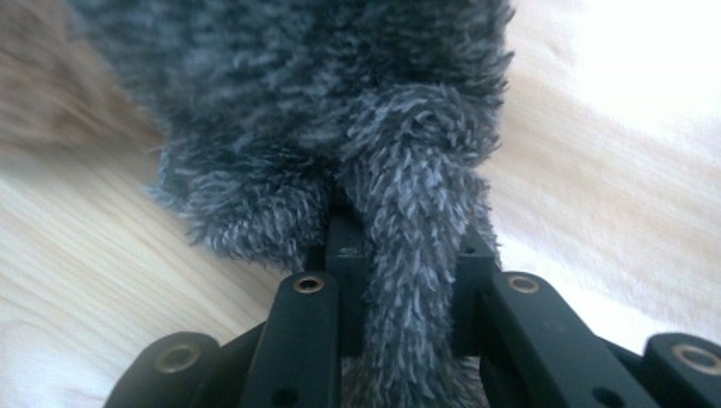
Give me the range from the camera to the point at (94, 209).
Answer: The point at (94, 209) has a depth from the camera of 15.9 cm.
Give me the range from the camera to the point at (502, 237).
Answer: The point at (502, 237) has a depth from the camera of 13.9 cm.
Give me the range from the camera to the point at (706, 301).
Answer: The point at (706, 301) has a depth from the camera of 12.5 cm.
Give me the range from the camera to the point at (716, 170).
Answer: The point at (716, 170) has a depth from the camera of 14.3 cm.
